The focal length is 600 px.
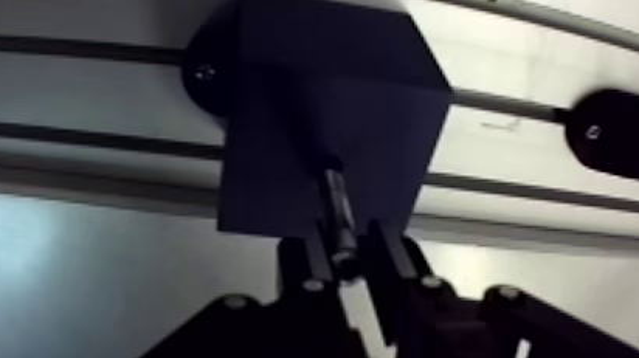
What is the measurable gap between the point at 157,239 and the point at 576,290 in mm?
266

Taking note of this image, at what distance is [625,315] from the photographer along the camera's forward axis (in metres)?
0.386

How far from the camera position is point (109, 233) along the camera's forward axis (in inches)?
12.00

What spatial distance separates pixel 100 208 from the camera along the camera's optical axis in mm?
293

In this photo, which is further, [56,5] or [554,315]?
[56,5]

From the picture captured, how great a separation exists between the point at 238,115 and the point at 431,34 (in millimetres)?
109

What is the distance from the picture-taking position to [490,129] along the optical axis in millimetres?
295

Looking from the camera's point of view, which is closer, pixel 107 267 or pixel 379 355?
pixel 107 267

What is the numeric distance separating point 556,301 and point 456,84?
179 millimetres

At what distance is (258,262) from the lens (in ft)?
1.073

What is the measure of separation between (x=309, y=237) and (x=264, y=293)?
0.606 ft

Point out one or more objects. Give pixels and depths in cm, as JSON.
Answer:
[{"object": "dark blue block", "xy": [323, 121], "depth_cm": 20.3}]

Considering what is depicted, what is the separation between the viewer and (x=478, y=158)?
0.305 metres

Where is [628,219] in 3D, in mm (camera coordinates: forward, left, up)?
(343, -199, -25)

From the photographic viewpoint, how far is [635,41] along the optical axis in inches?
10.73

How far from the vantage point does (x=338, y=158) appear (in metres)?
0.212

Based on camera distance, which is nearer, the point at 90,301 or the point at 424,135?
the point at 424,135

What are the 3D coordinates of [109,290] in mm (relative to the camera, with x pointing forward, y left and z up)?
(333, 124, -67)
